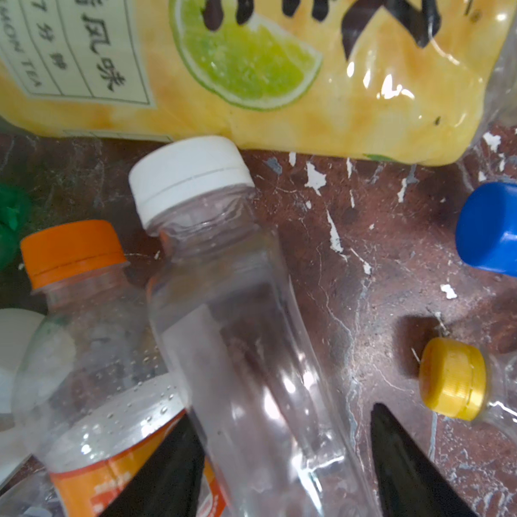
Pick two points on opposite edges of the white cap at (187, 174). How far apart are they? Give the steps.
Actual size ~ 3.5 cm
Edge pixels: (133, 195), (240, 154)
Size in the image = sqrt((240 - 133)**2 + (195 - 154)**2) = 115 px
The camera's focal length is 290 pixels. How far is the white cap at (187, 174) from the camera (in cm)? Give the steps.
Distance from the camera = focal length * actual size / size in the image = 290 * 3.5 / 115 = 8.8 cm
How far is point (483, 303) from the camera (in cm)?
14.0
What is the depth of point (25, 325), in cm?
12.6
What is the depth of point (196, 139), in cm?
9.1
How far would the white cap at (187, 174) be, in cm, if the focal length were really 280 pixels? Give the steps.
Distance from the camera = focal length * actual size / size in the image = 280 * 3.5 / 115 = 8.5 cm
